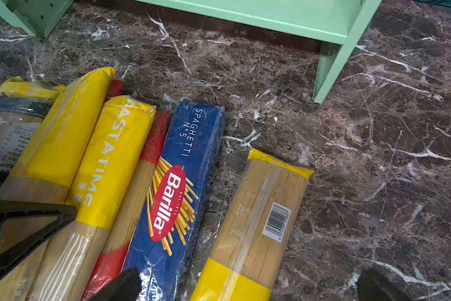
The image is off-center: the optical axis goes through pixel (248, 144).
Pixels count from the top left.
Assuming the axes x right, y up, z backward, what is the location of the oval label in cm relative to the camera? Answer: (-9.0, -4.0, -25.8)
